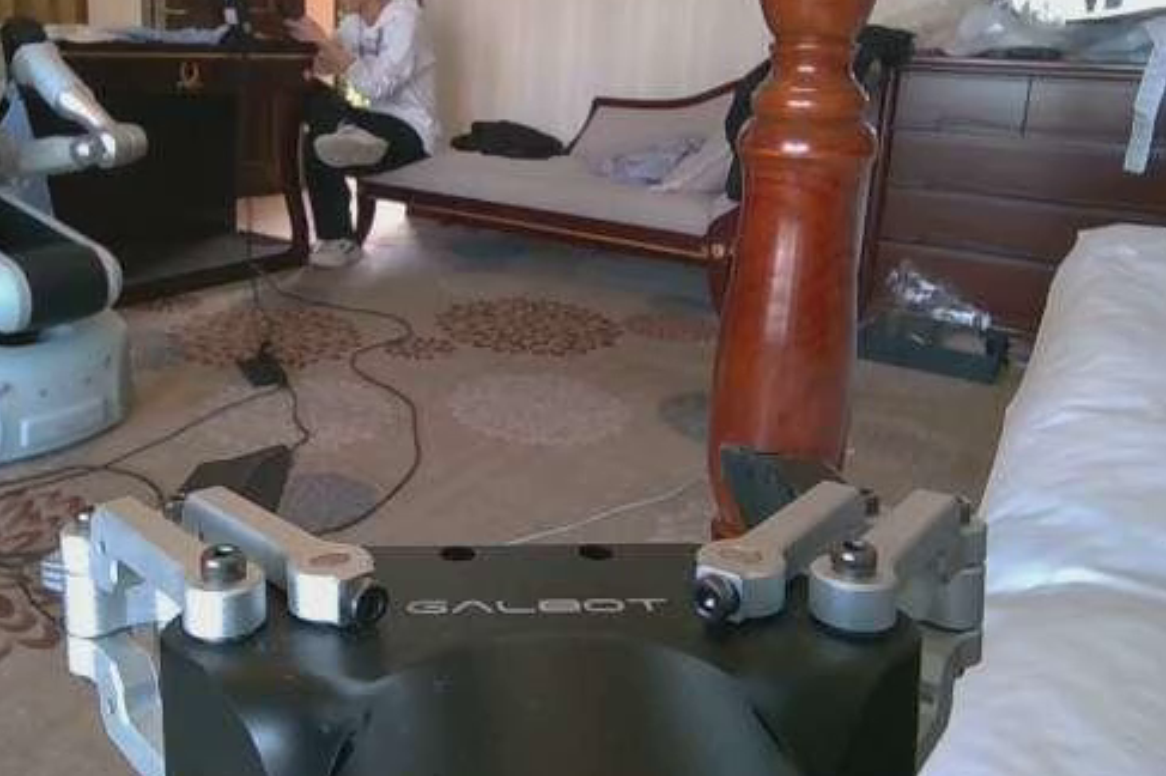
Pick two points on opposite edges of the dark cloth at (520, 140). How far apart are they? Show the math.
Physical span ≈ 42.8 cm
Edges: (467, 133), (564, 147)
Span in the image = √((564 - 467)² + (147 - 133)²) = 98 px
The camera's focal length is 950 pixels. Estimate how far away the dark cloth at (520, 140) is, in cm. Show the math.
Distance from the camera = focal length · physical span / span in the image = 950 · 42.8 / 98 = 414.9 cm
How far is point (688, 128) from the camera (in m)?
3.651
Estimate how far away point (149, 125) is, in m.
3.035
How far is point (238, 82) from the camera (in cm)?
316.1
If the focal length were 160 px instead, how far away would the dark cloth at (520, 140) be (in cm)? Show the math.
Distance from the camera = focal length · physical span / span in the image = 160 · 42.8 / 98 = 69.9 cm
